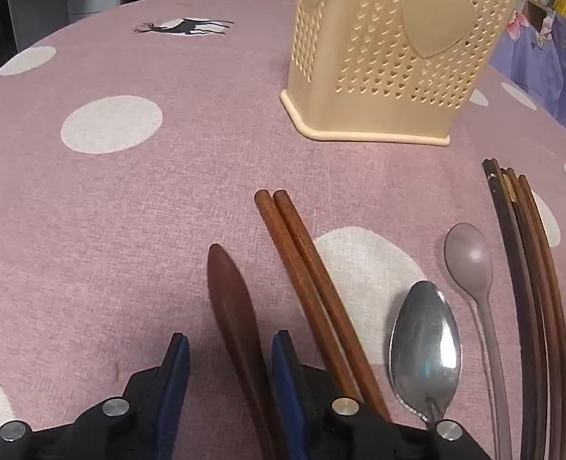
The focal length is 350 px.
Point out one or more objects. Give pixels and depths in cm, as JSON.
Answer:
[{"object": "cream perforated utensil holder", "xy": [396, 42], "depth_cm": 17.4}, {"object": "round table", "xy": [15, 224], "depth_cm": 14.1}, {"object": "metal spoon", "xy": [424, 344], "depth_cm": 12.6}, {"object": "pale pink plastic spoon", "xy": [472, 270], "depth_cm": 16.3}]

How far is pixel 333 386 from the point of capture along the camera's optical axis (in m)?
0.089

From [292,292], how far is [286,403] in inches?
2.47

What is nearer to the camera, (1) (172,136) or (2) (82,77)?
(1) (172,136)

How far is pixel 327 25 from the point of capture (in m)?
0.165

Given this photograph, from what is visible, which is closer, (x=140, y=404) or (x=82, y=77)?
(x=140, y=404)

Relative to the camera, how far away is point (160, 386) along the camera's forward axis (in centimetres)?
8.1

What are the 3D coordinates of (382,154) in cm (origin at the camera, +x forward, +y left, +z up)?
(22.4, -6.7, 5.0)

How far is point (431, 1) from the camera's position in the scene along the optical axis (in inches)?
5.96

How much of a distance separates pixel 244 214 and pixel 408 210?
0.313 feet

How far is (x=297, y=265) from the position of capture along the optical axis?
0.150m

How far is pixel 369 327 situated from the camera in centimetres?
14.4

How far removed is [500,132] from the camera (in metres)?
0.307

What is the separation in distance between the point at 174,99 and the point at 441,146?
20.4 cm

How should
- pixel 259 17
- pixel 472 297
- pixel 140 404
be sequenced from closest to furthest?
pixel 140 404 < pixel 472 297 < pixel 259 17

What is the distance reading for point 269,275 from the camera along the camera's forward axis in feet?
0.494

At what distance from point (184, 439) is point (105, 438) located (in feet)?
0.173

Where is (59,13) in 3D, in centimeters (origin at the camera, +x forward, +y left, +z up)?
(64.4, 55.2, 59.1)
